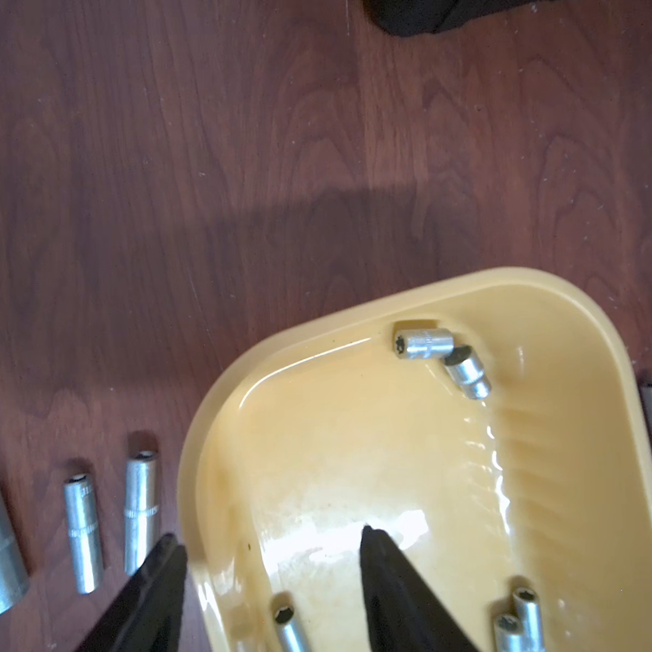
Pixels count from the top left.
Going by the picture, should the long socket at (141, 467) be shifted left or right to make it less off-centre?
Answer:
right
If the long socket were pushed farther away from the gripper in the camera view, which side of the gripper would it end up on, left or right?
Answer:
left
